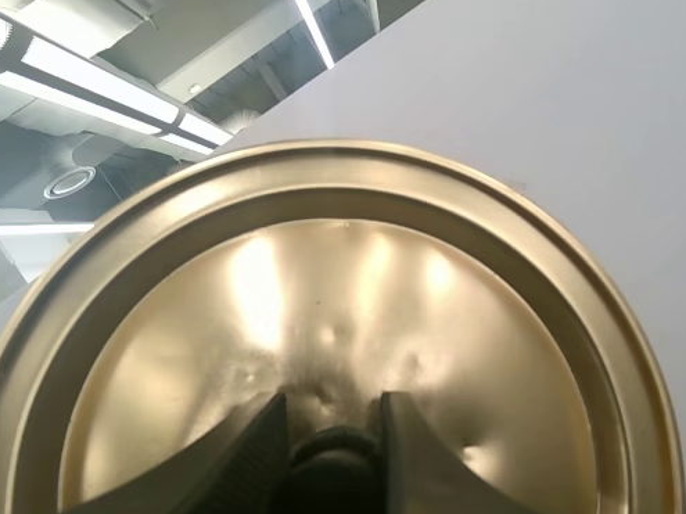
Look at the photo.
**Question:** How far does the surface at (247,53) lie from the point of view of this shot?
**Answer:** 2.77 m.

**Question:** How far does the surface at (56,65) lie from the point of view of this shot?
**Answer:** 1.17 m.

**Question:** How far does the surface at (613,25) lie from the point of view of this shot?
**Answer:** 0.47 m.

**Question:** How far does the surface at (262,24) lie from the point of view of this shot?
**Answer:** 2.64 m.

